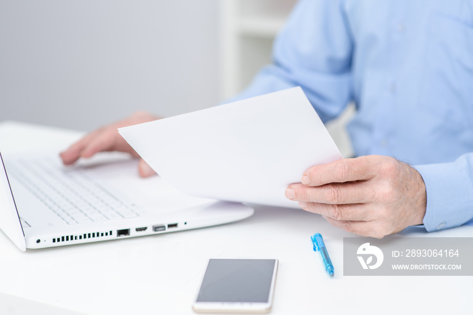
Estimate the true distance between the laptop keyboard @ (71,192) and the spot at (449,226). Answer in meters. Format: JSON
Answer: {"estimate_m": 0.479}
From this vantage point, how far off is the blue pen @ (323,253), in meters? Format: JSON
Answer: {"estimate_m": 0.869}
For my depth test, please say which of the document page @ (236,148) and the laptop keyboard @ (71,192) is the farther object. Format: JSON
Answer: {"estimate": "laptop keyboard"}
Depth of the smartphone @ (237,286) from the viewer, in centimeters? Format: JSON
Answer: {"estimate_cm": 79.5}
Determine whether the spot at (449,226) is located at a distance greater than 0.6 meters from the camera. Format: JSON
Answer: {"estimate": true}
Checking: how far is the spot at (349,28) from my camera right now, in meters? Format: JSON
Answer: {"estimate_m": 1.375}
